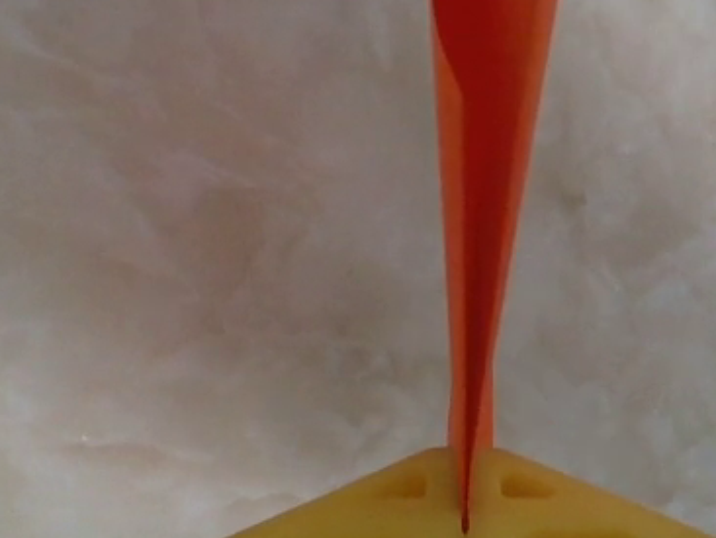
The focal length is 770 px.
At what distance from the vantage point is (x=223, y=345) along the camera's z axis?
0.188 meters

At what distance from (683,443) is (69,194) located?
230 millimetres

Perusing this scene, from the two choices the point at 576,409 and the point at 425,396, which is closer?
the point at 425,396

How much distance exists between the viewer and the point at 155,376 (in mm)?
181

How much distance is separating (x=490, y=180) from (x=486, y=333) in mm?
15

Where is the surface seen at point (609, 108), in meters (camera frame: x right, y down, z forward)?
(0.086, -0.055, 0.251)

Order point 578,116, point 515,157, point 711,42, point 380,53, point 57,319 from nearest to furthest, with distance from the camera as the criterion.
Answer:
1. point 515,157
2. point 57,319
3. point 380,53
4. point 578,116
5. point 711,42

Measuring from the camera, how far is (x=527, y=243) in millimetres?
236

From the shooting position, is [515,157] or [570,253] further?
[570,253]

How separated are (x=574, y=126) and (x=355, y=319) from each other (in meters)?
0.100

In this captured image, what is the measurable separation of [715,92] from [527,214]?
11.2 centimetres

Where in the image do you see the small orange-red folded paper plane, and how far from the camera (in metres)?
(493, 14), 0.066 metres

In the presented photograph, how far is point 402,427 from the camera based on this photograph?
216 millimetres

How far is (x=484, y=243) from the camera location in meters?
0.071

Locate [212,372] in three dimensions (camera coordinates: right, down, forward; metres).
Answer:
(-0.033, 0.024, 0.187)

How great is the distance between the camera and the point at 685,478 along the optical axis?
28.4 cm

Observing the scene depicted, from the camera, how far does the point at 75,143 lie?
0.168m

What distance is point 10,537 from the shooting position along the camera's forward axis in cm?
16.8
